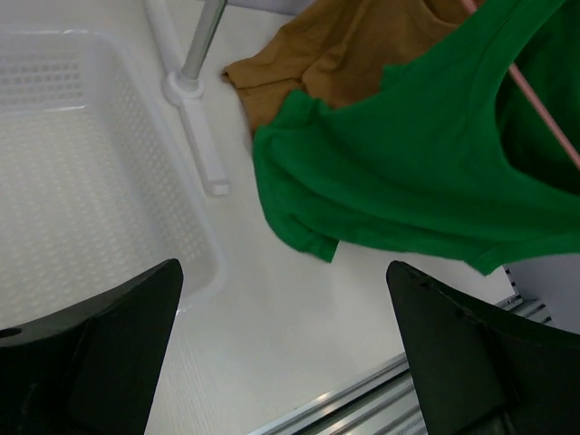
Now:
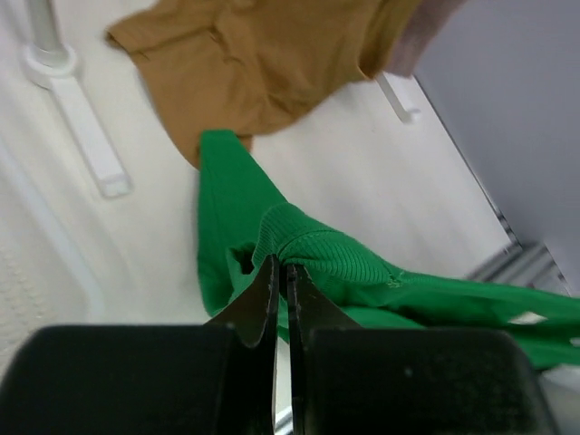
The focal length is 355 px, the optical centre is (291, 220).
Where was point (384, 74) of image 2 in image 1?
hidden
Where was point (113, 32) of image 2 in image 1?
[228, 71]
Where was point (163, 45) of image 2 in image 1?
[261, 87]
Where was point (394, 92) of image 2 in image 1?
hidden
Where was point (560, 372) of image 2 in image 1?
hidden
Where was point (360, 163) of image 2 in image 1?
hidden
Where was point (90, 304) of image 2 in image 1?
[218, 268]
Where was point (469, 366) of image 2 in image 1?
on the gripper
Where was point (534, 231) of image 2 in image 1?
[534, 288]
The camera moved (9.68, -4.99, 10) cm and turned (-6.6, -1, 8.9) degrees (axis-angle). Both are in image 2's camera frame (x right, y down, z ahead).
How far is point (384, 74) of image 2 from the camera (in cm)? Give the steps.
In image 1: hidden, so can't triangulate
Depth by eye ~ 64.8 cm
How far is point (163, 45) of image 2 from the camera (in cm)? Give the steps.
In image 1: (261, 87)
Lens distortion: small
Without the rotation = (261, 87) rotated by (6.6, 1, -8.9) degrees = (241, 45)
Shift in x = 241 - 163 = 78 px
Pixels from centre = 241 - 291 = -50 px
Depth = (focal length * move right - pixels from centre * move ahead) / shift = (355 * 9.68 - (-50) * 10) / 78 = (3436.4 - (-500)) / 78 = 3936.4 / 78 = 50.5 cm
